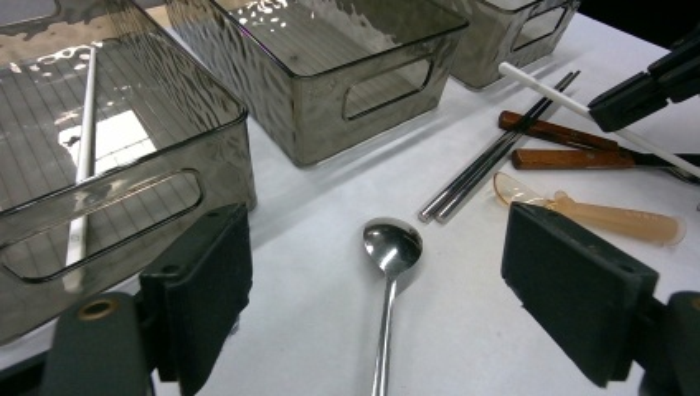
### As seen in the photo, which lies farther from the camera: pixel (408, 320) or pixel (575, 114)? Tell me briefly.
For pixel (408, 320) versus pixel (575, 114), the deeper object is pixel (575, 114).

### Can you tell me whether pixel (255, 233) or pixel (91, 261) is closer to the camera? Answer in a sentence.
Between pixel (91, 261) and pixel (255, 233), the nearer to the camera turns out to be pixel (91, 261).

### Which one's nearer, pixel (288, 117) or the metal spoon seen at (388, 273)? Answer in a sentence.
Of pixel (288, 117) and the metal spoon seen at (388, 273), the camera is closer to the metal spoon seen at (388, 273).

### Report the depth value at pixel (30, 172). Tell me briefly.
The z-distance from the camera to pixel (30, 172) is 23.4cm.

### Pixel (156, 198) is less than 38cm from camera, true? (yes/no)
Yes

